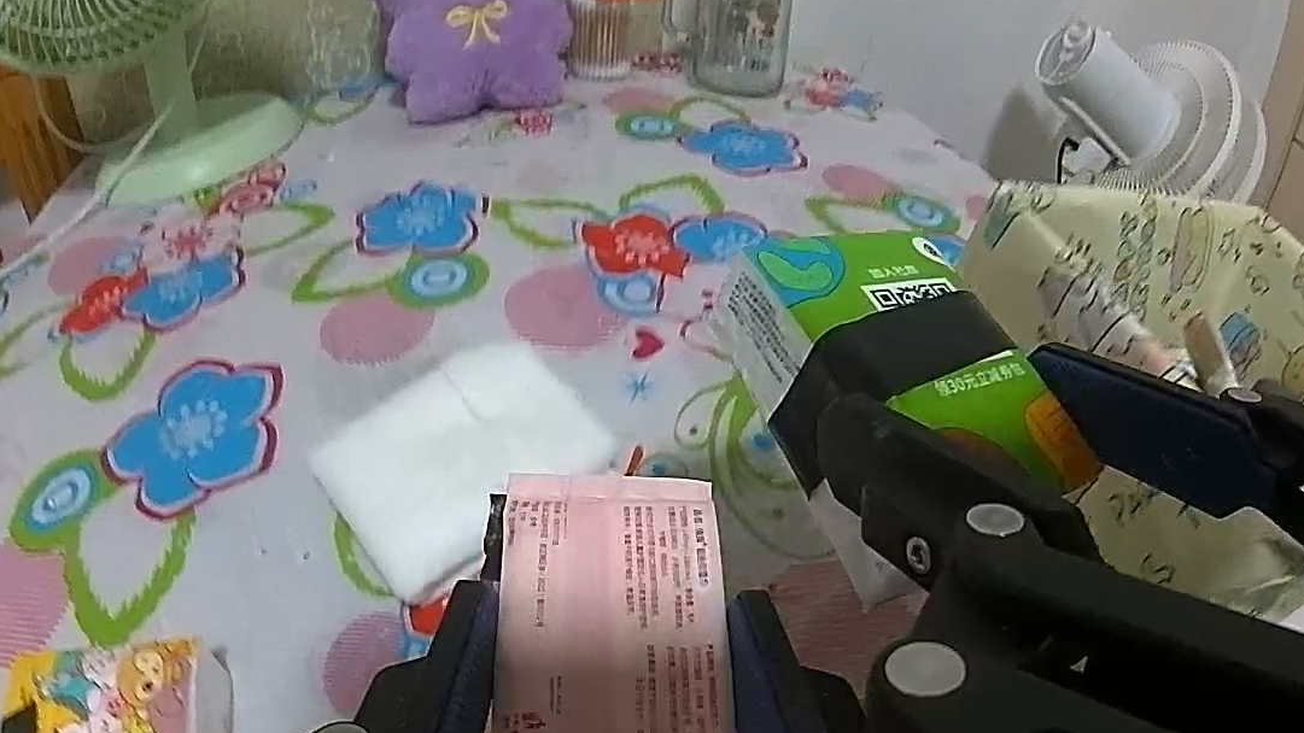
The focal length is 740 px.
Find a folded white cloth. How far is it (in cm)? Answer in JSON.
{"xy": [466, 464], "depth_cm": 23.3}
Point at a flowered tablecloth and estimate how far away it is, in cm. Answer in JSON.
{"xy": [200, 416], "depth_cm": 28.1}
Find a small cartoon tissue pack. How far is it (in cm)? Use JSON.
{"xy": [116, 717], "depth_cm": 15.9}
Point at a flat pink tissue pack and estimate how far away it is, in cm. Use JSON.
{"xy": [613, 729], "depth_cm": 10.7}
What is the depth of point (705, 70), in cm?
54.3
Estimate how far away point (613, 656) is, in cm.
11.5
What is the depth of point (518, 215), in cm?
39.5
